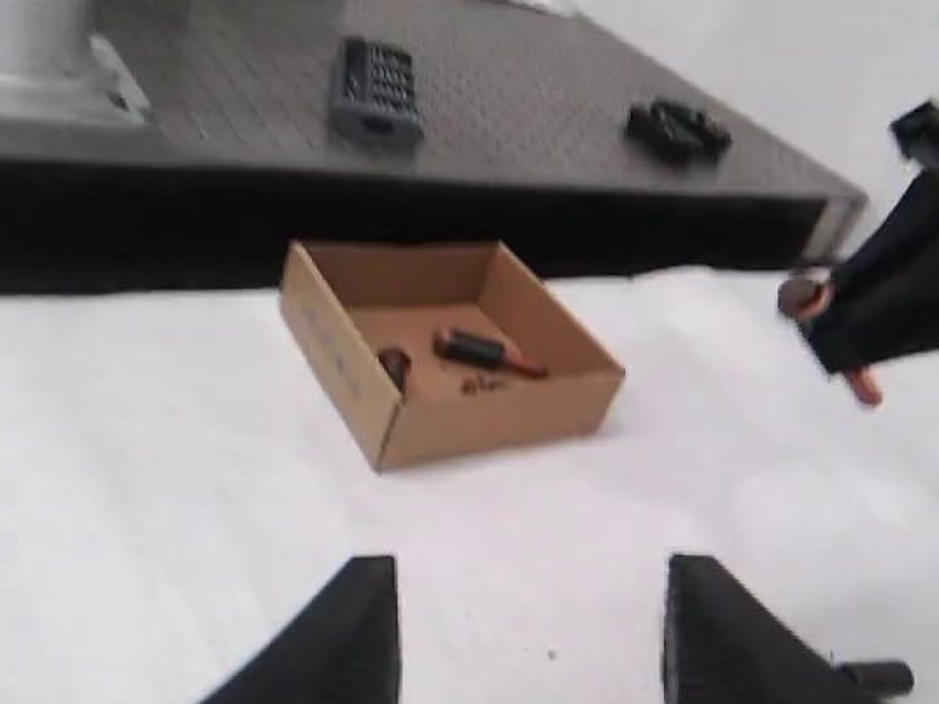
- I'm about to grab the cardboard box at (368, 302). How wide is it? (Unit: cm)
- 17.5 cm
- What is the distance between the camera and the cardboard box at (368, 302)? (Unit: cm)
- 55.0 cm
